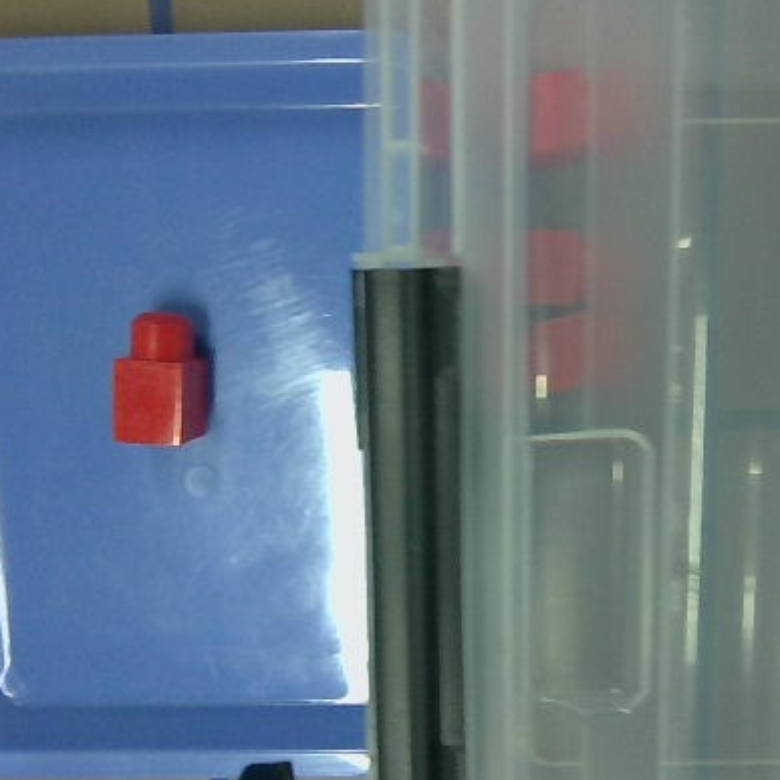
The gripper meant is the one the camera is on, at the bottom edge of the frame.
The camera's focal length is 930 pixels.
1. To line the hand up with the red block @ 160,379, how far left or right, and how far up or down in m? Use signs: + is left and up.
(0.162, 0.057)
2. Determine if the end effector, advanced 0.1 m along its pointing direction, would still be short of the blue tray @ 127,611. True or false?
True
3. For alignment with the blue tray, would you move the gripper left or right?
left
